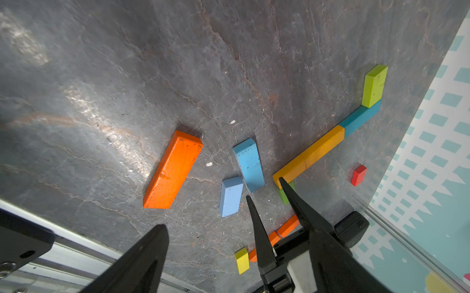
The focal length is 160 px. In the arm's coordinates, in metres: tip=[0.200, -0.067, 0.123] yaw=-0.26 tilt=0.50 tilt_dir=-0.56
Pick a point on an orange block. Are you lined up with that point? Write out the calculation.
Orange block: pixel (185, 145)
Where the gripper would land: (192, 143)
Gap right in the picture ≈ -0.007 m
Gap up in the picture ≈ 0.000 m
Picture right, in the arm's axes = (cos(yaw), sin(yaw)) = (cos(-0.26), sin(-0.26)) = (0.966, -0.257)
Picture up, in the arm's axes = (-sin(yaw), cos(yaw)) = (0.257, 0.966)
Move = gap right × picture right + gap up × picture up = -0.007 × (0.966, -0.257) + 0.000 × (0.257, 0.966) = (-0.007, 0.002) m
Target = tip + move = (0.200, -0.067) + (-0.007, 0.002) = (0.193, -0.065) m
Length of the move = √((-0.007)² + 0.002²) = 0.007 m
Lined up (within 0.02 m)? 0.007 < 0.02, so yes
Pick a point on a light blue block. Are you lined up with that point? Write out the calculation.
Light blue block: pixel (245, 151)
Where the gripper would land: (192, 143)
Gap right in the picture ≈ 0.062 m
Gap up in the picture ≈ -0.031 m
Picture right, in the arm's axes = (cos(yaw), sin(yaw)) = (cos(-0.26), sin(-0.26)) = (0.966, -0.257)
Picture up, in the arm's axes = (-sin(yaw), cos(yaw)) = (0.257, 0.966)
Move = gap right × picture right + gap up × picture up = 0.062 × (0.966, -0.257) + (-0.031) × (0.257, 0.966) = (0.052, -0.046) m
Target = tip + move = (0.200, -0.067) + (0.052, -0.046) = (0.252, -0.113) m
Length of the move = √(0.052² + (-0.046)²) = 0.069 m
Lined up (within 0.02 m)? 0.069 ≥ 0.02, so no
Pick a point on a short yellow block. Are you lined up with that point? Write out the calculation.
Short yellow block: pixel (242, 253)
Where the gripper would land: (192, 143)
Gap right in the picture ≈ 0.063 m
Gap up in the picture ≈ -0.305 m
Picture right, in the arm's axes = (cos(yaw), sin(yaw)) = (cos(-0.26), sin(-0.26)) = (0.966, -0.257)
Picture up, in the arm's axes = (-sin(yaw), cos(yaw)) = (0.257, 0.966)
Move = gap right × picture right + gap up × picture up = 0.063 × (0.966, -0.257) + (-0.305) × (0.257, 0.966) = (-0.018, -0.311) m
Target = tip + move = (0.200, -0.067) + (-0.018, -0.311) = (0.182, -0.378) m
Length of the move = √((-0.018)² + (-0.311)²) = 0.312 m
Lined up (within 0.02 m)? 0.312 ≥ 0.02, so no
